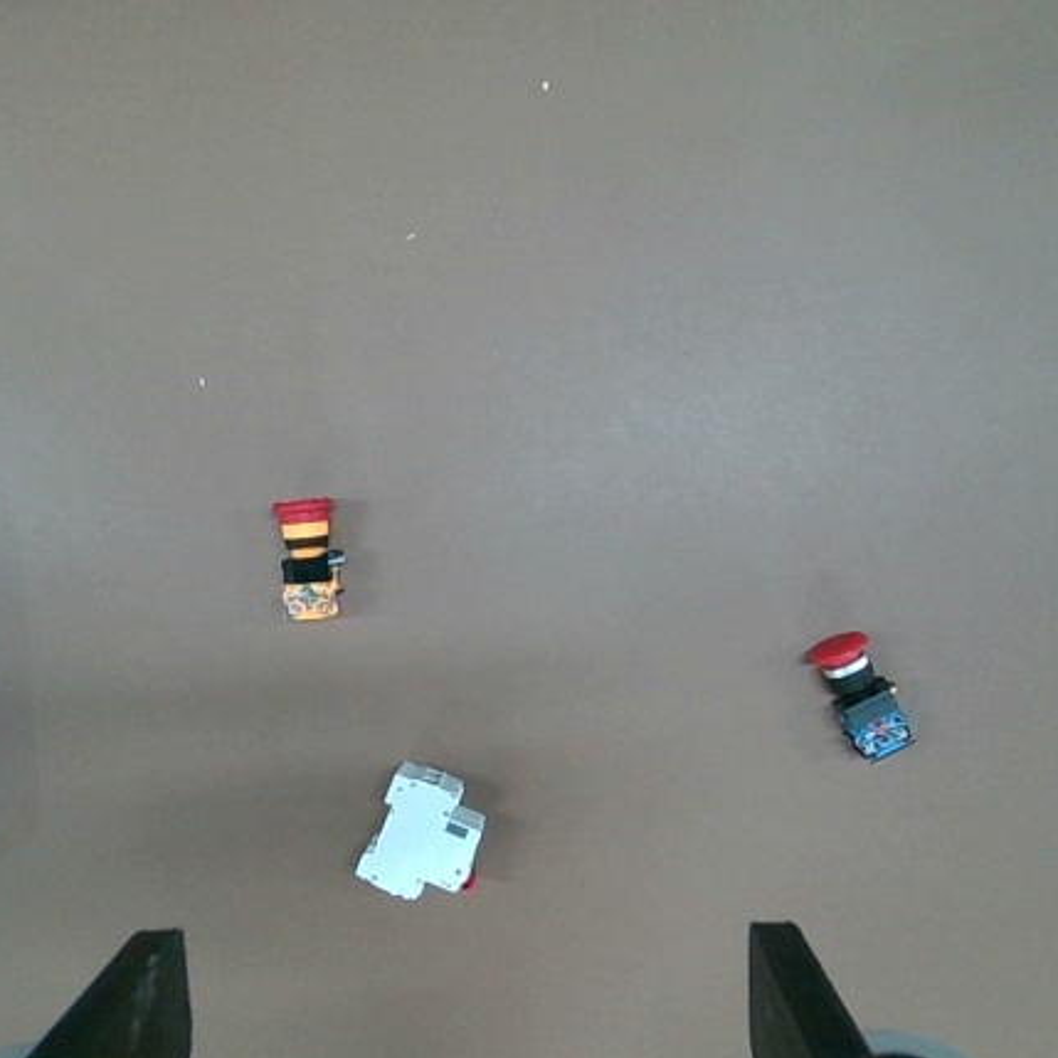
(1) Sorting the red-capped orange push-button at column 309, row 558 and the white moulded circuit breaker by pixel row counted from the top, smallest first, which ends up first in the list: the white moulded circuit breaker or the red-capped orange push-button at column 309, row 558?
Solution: The red-capped orange push-button
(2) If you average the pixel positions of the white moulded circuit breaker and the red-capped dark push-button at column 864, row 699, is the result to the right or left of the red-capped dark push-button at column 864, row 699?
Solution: Left
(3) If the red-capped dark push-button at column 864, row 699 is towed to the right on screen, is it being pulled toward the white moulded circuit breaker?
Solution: No
